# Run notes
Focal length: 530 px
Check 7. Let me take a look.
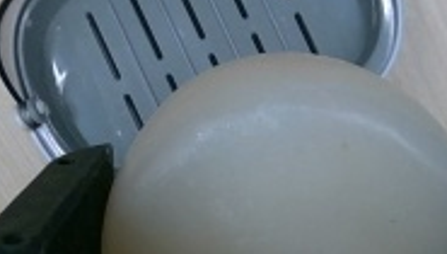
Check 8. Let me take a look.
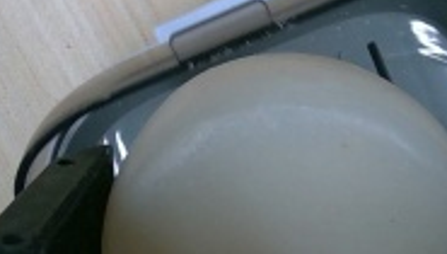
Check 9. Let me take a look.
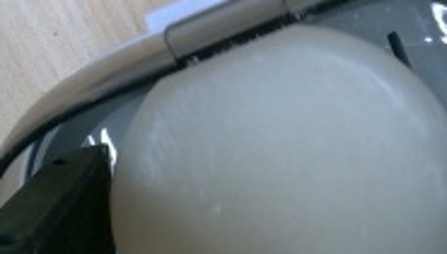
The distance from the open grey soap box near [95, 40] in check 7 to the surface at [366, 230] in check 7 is 0.14 m.
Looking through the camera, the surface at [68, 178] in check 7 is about 0.09 m away.
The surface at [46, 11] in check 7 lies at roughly 0.19 m from the camera.
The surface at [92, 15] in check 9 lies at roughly 0.16 m from the camera.
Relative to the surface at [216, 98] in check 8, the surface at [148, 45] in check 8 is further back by 0.09 m.
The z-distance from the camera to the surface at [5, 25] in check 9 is 0.16 m.
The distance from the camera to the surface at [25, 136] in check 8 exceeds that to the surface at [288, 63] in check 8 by 0.10 m.
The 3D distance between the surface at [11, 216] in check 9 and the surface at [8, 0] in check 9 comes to 0.11 m.
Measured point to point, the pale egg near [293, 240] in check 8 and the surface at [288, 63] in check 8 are 0.03 m apart.
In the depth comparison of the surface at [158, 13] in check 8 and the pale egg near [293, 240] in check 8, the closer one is the pale egg near [293, 240] in check 8.
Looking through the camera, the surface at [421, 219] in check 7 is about 0.07 m away.
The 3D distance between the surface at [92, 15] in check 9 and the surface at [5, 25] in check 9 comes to 0.03 m.
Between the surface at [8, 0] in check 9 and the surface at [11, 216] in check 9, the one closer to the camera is the surface at [11, 216] in check 9.
